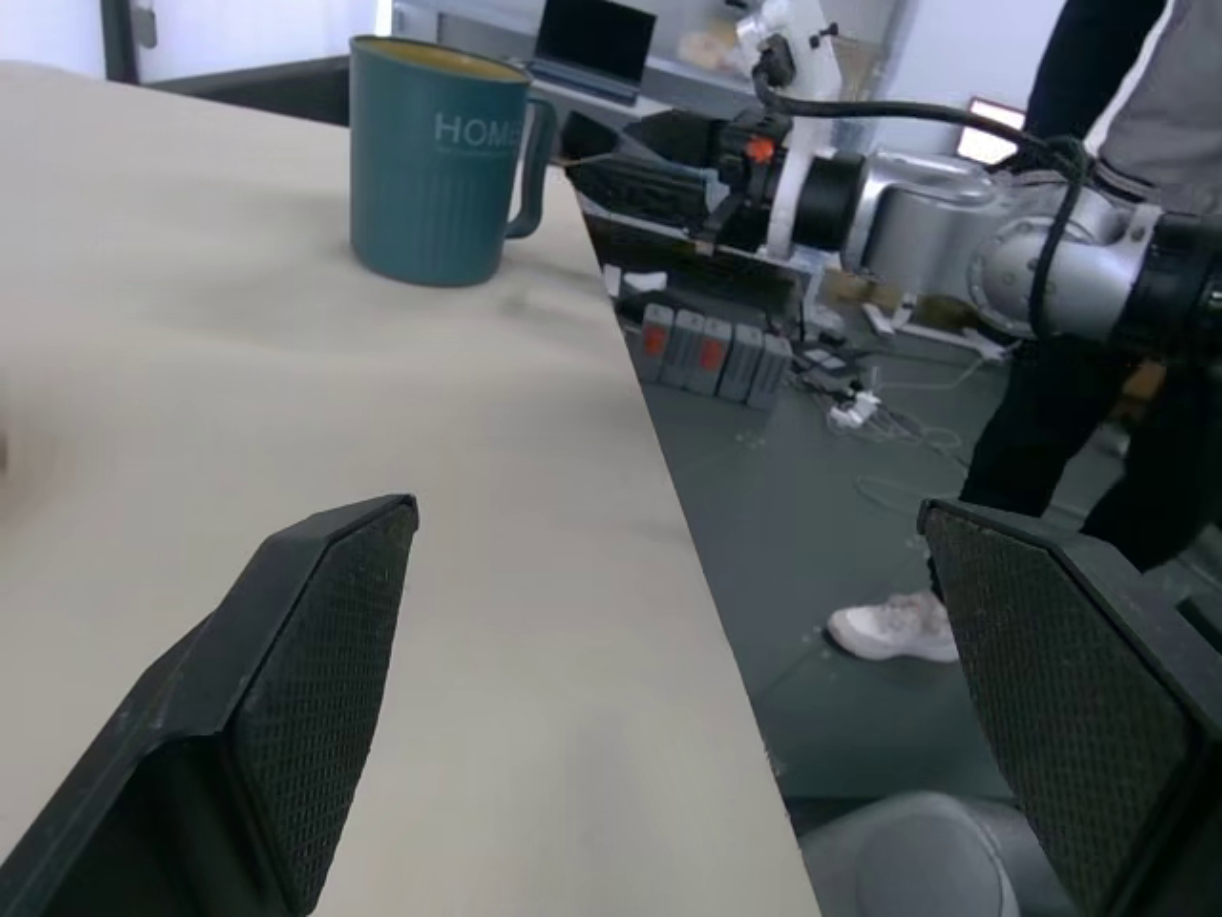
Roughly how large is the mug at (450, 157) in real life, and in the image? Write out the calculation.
Real span ~ 12.5 cm
Edges: (446, 285), (455, 50)
Apparent span = sqrt((455 - 446)**2 + (285 - 50)**2) = 235 px
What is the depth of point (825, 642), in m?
1.39
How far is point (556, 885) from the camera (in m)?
0.15
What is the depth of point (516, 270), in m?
0.43
